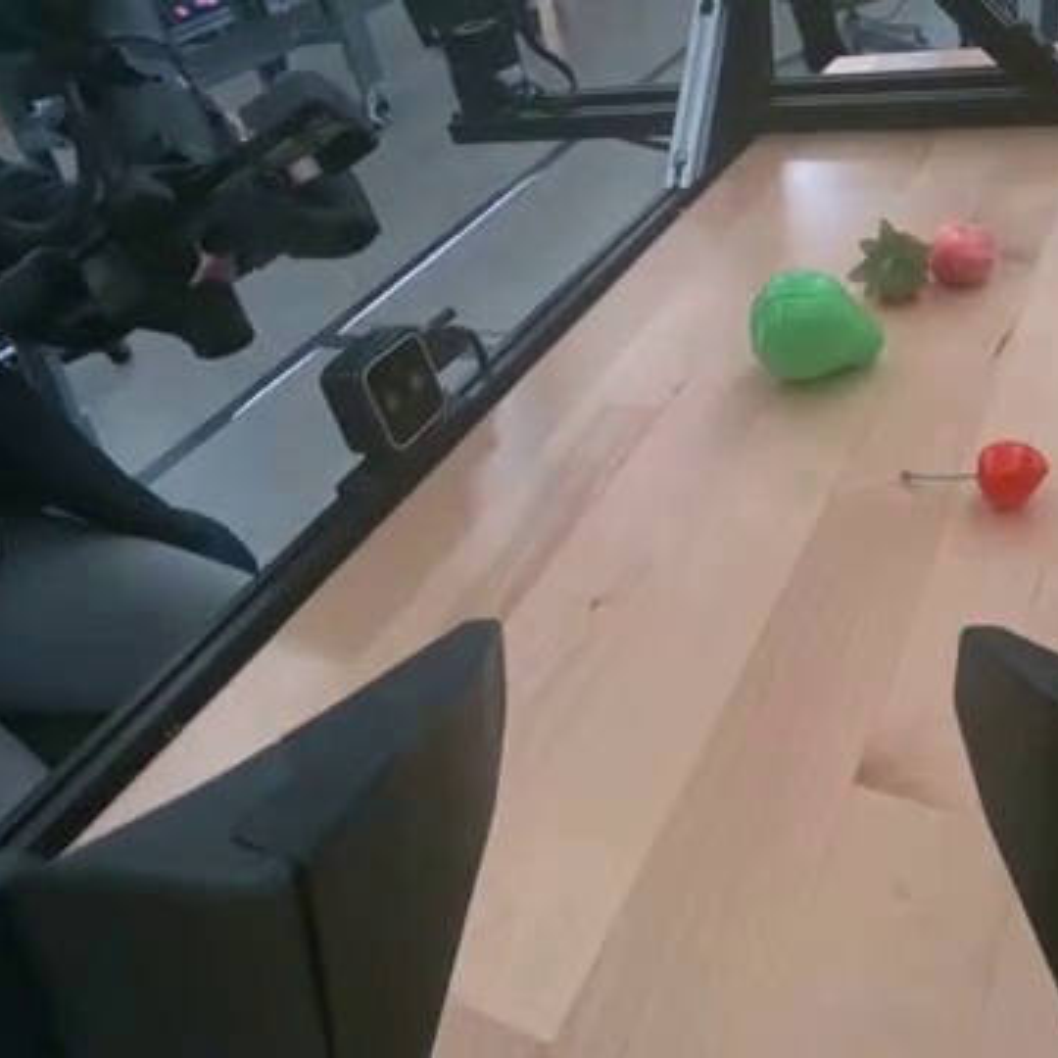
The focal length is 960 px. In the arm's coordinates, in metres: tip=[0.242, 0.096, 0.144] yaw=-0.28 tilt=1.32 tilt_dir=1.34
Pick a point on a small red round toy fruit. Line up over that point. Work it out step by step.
Small red round toy fruit: pixel (962, 254)
Going straight down, the gripper lands: below the picture
Gap right in the picture ≈ 0.129 m
Gap up in the picture ≈ 0.397 m
Picture right, in the arm's axes = (cos(yaw), sin(yaw)) = (cos(-0.28), sin(-0.28)) = (0.961, -0.276)
Picture up, in the arm's axes = (-sin(yaw), cos(yaw)) = (0.276, 0.961)
Move = gap right × picture right + gap up × picture up = 0.129 × (0.961, -0.276) + 0.397 × (0.276, 0.961) = (0.234, 0.346) m
Target = tip + move = (0.242, 0.096) + (0.234, 0.346) = (0.476, 0.442) m
Length of the move = √(0.234² + 0.346²) = 0.418 m
Lined up before the move (within 0.02 m)? 0.418 ≥ 0.02, so no
